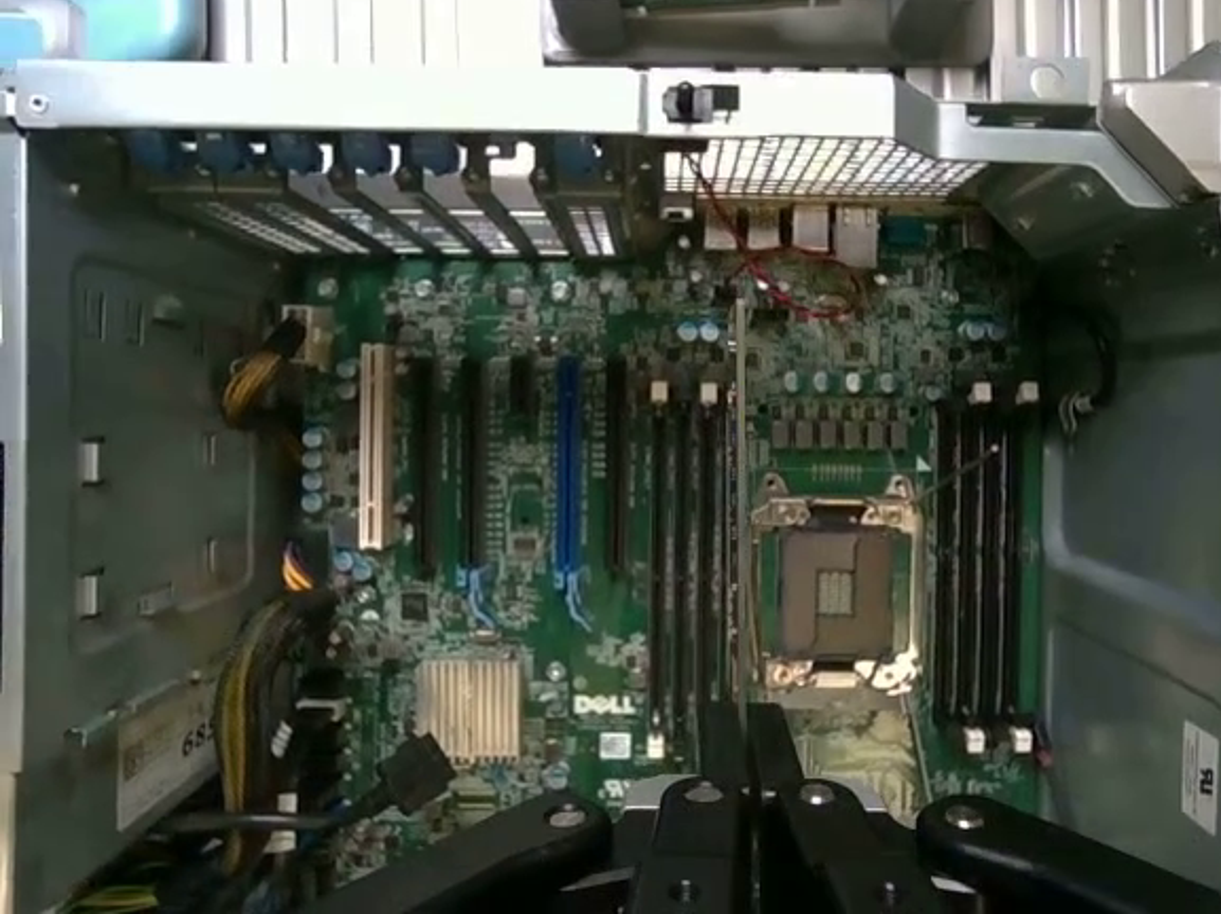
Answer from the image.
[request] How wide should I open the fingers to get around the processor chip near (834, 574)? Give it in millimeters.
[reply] Approximately 48 millimeters.
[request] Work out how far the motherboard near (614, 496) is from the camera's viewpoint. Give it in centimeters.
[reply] 35.9 centimeters or so.
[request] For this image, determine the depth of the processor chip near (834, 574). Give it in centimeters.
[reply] I'd estimate 36.3 centimeters.
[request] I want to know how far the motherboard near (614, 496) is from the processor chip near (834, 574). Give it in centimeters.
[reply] The distance is about 10.2 centimeters.
